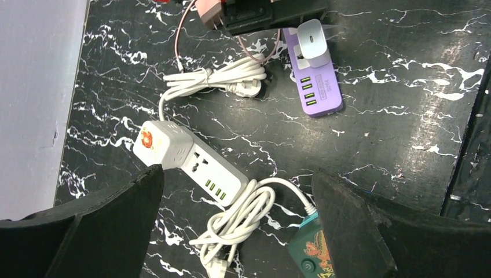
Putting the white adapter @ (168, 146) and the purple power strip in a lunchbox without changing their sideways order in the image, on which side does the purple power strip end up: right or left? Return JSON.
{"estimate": "right"}
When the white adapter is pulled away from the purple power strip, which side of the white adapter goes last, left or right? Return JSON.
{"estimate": "right"}
